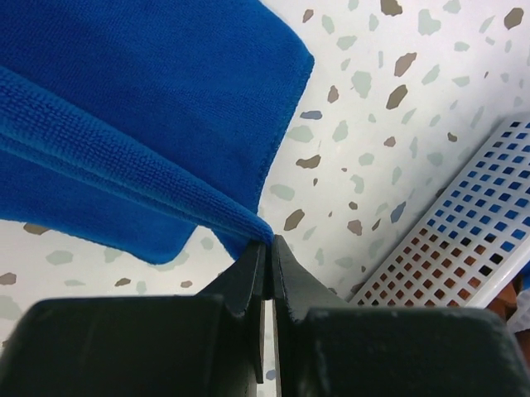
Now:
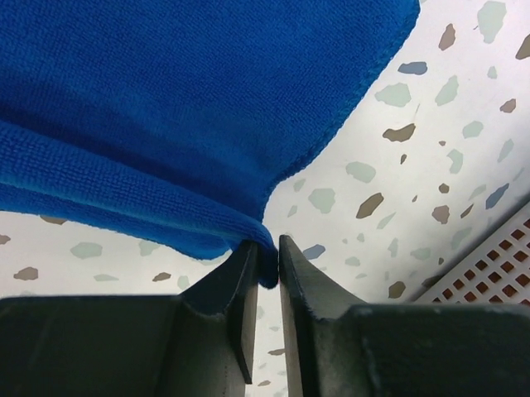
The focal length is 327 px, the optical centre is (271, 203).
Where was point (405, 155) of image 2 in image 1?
[316, 178]
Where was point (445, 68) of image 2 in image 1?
[335, 115]
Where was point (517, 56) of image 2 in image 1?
[387, 107]
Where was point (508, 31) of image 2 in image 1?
[376, 91]
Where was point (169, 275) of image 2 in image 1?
[129, 281]
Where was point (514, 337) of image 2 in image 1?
on the gripper
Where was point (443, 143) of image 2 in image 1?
[345, 169]
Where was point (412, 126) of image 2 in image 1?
[318, 156]
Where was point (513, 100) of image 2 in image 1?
[393, 137]
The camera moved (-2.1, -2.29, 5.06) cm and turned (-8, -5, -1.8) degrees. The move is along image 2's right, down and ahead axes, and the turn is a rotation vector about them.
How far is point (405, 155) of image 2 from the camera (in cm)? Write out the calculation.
Same point in image 1: (316, 178)
Lens distortion: small
With the camera's turn undone = (316, 178) rotated by (8, 5, 1.8) degrees = (348, 132)
Shift in x = 348 − 405 = -57 px
Pixels from centre = 348 − 271 = 77 px
Depth = (focal length × move right − pixels from centre × move ahead) ÷ shift = (327 × (-2.1) − 77 × 5.06) ÷ (-57) = (-686.7 − 389.62) ÷ (-57) = -1076.32 ÷ (-57) = 18.9 cm
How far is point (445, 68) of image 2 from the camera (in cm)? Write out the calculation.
Same point in image 1: (335, 115)
Lens distortion: small
With the camera's turn undone = (335, 115) rotated by (8, 5, 1.8) degrees = (373, 64)
Shift in x = 373 − 445 = -72 px
Pixels from centre = 373 − 271 = 102 px
Depth = (focal length × move right − pixels from centre × move ahead) ÷ shift = (327 × (-2.1) − 102 × 5.06) ÷ (-72) = (-686.7 − 516.12) ÷ (-72) = -1202.82 ÷ (-72) = 16.7 cm
